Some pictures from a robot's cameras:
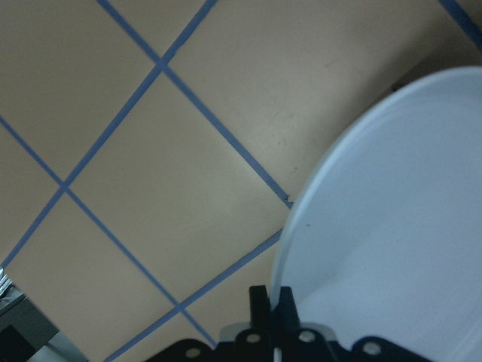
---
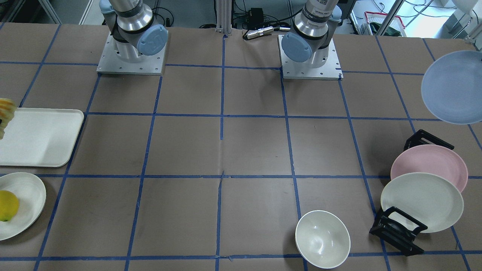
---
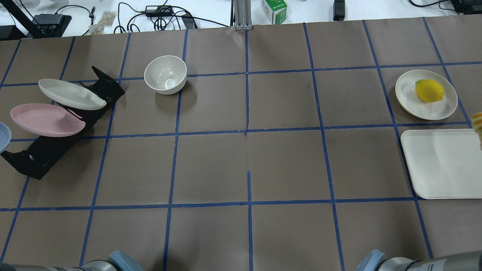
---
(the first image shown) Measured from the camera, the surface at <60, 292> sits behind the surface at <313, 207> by 43.7 centimetres.
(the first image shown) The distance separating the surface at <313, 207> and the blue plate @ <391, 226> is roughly 5.4 centimetres.
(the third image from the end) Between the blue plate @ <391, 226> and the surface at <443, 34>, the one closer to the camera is the blue plate @ <391, 226>.
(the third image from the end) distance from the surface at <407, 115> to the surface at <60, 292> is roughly 65.6 centimetres
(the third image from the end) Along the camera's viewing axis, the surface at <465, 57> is 34.2 centimetres out.
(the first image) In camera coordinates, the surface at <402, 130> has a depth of 19.8 centimetres.
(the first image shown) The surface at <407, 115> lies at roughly 19.6 centimetres from the camera.
